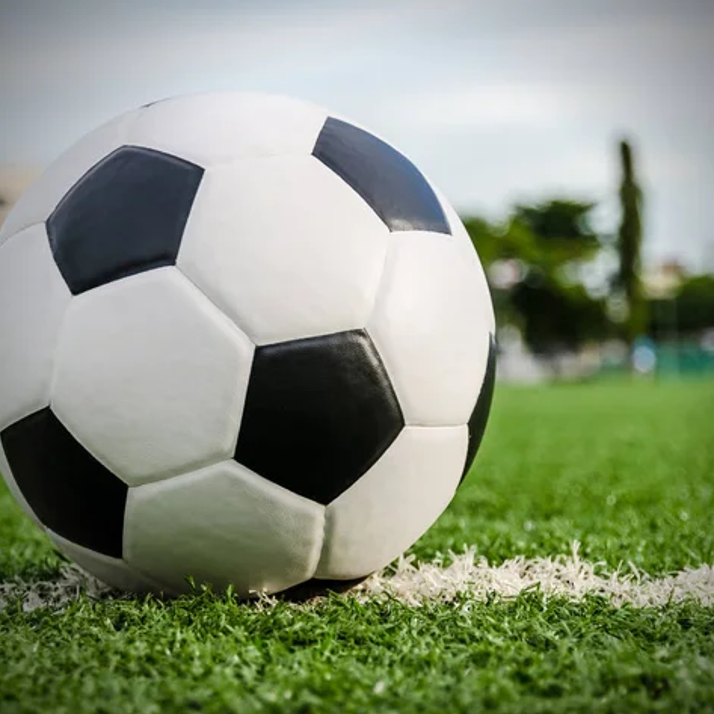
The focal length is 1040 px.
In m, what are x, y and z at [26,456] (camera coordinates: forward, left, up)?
(2.80, 0.88, -0.27)

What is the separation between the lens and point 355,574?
9.46 ft

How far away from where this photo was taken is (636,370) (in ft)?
159

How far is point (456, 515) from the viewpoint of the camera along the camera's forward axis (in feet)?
15.6

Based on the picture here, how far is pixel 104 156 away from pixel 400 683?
62.2 inches

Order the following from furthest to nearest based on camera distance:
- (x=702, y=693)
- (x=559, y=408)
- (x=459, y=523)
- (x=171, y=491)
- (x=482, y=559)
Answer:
(x=559, y=408)
(x=459, y=523)
(x=482, y=559)
(x=171, y=491)
(x=702, y=693)

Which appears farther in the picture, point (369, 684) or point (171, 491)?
point (171, 491)

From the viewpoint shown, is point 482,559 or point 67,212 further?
point 482,559

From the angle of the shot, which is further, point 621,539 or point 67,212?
point 621,539

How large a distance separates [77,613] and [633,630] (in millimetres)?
1450

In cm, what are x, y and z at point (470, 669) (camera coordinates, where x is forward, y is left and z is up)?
(231, -25, -69)

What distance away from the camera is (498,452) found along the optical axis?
27.4 feet

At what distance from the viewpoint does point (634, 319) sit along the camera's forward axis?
50.9 metres

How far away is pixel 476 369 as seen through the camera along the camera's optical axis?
292 cm

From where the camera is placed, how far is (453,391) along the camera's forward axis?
283 cm

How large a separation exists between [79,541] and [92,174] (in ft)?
3.23

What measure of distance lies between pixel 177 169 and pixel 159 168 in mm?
52

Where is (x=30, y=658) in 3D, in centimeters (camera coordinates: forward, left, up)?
(239, 75, -69)

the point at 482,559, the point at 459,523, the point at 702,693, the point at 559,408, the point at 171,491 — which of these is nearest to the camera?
the point at 702,693

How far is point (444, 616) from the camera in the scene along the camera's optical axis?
2.76 meters

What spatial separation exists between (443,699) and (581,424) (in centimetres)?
1013

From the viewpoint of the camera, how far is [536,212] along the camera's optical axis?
6972cm

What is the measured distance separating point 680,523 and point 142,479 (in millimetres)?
2665
